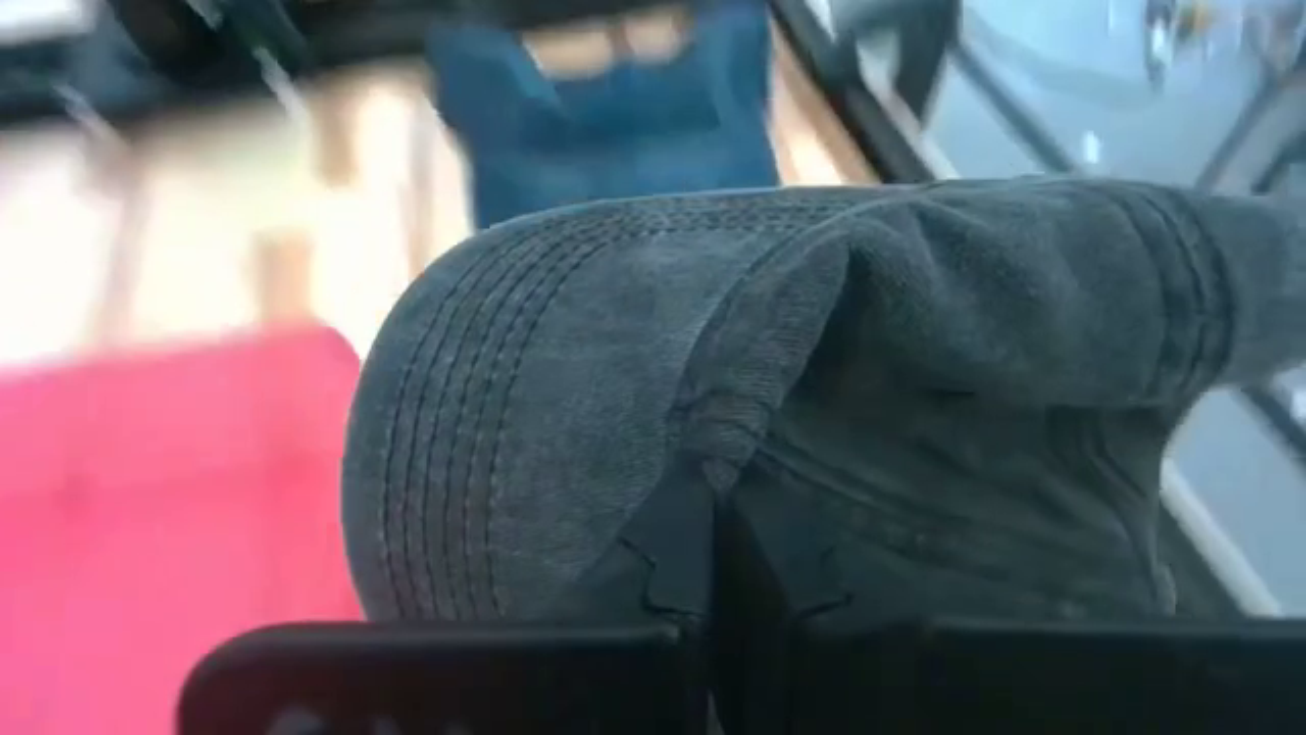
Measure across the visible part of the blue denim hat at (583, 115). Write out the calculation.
True size ≈ 17.6 cm
Opposite edges: (449, 126), (766, 102)
Apparent size = √((766 - 449)² + (126 - 102)²) = 318 px
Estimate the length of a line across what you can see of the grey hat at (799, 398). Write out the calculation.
True size ≈ 17.1 cm
Opposite edges: (355, 400), (1196, 397)
Apparent size = √((1196 - 355)² + (400 - 397)²) = 841 px
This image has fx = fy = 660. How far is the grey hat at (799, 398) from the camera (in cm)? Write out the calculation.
Distance = focal length · true size / apparent size = 660 · 17.1 / 841 = 13.4 cm
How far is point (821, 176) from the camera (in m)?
0.37
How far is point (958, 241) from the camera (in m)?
0.12
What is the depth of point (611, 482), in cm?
11.3
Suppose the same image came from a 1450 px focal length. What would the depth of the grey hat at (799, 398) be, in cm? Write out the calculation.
Distance = focal length · true size / apparent size = 1450 · 17.1 / 841 = 29.5 cm
